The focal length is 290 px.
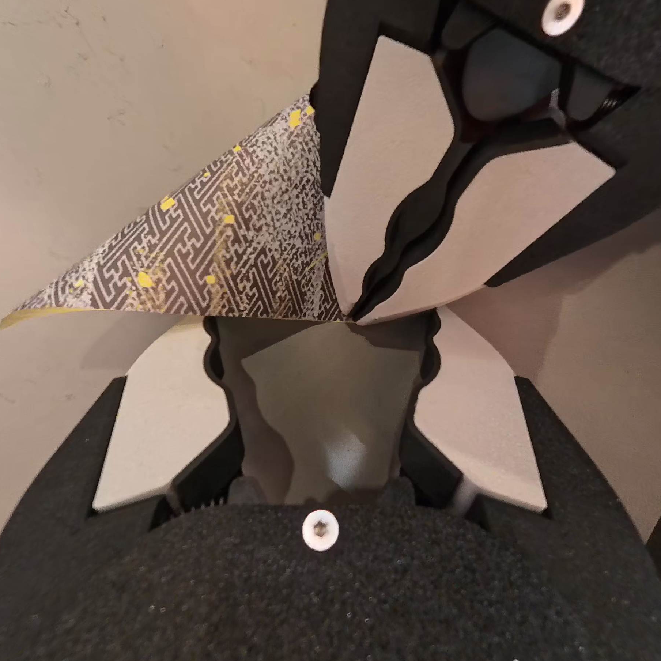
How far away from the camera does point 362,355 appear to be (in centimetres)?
14.0

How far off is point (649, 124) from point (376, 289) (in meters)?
0.081

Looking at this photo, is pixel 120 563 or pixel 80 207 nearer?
pixel 120 563

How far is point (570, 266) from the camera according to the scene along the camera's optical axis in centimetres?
14.7

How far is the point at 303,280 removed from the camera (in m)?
0.126

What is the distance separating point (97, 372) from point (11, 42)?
19.1 cm

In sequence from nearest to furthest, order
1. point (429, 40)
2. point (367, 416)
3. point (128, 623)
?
1. point (128, 623)
2. point (429, 40)
3. point (367, 416)

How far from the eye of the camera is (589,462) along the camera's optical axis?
0.065 m

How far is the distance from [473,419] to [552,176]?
6.2 cm

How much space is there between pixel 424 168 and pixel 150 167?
0.143 meters

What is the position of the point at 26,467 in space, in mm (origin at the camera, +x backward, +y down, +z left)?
(-130, 60, 135)

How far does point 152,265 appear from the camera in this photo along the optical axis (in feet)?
0.328

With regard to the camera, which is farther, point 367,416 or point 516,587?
point 367,416

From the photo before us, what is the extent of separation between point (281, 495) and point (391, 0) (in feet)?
0.533

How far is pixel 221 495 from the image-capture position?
4.67 inches

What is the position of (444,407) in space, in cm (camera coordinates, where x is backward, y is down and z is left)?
(-7.6, 1.9, -2.9)

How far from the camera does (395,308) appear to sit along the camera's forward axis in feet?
0.376

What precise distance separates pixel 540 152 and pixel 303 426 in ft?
0.409

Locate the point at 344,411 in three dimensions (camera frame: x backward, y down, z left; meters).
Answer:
(-0.137, 0.037, -0.007)

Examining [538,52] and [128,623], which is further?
[538,52]

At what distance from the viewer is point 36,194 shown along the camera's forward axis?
0.478ft

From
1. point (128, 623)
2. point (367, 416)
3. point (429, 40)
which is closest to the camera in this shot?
point (128, 623)

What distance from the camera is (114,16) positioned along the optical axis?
15.9cm
